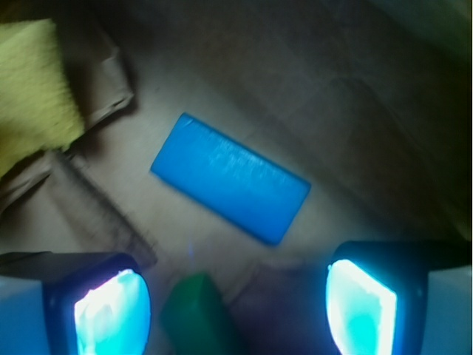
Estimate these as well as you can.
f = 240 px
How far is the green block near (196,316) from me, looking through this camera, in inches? about 3.1 in
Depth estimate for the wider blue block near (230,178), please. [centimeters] about 9.8 cm
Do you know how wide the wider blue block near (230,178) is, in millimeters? about 29 mm
